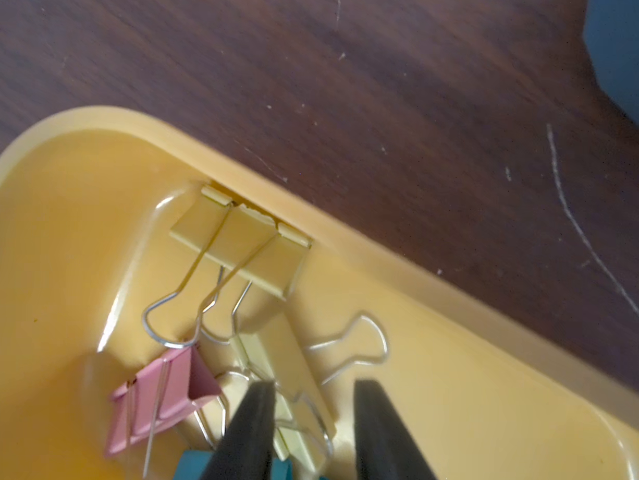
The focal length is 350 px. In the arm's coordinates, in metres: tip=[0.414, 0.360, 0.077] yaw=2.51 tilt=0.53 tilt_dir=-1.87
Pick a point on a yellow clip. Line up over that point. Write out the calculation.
Yellow clip: pixel (282, 359)
Spot straight below the gripper: (324, 339)
Offset right in the image ≈ -0.016 m
Offset up in the image ≈ -0.005 m
Image right, in the arm's axes = (cos(yaw), sin(yaw)) = (cos(2.51), sin(2.51)) = (-0.807, 0.590)
Image up, in the arm's axes = (-sin(yaw), cos(yaw)) = (-0.590, -0.807)
Move = offset right × image right + offset up × image up = -0.016 × (-0.807, 0.590) + (-0.005) × (-0.590, -0.807) = (0.016, -0.005) m
New position = tip + move = (0.414, 0.360) + (0.016, -0.005) = (0.430, 0.355) m
Length of the move = √(0.016² + (-0.005)²) = 0.017 m
Already lined up (within 0.02 m)? 0.017 < 0.02, so yes
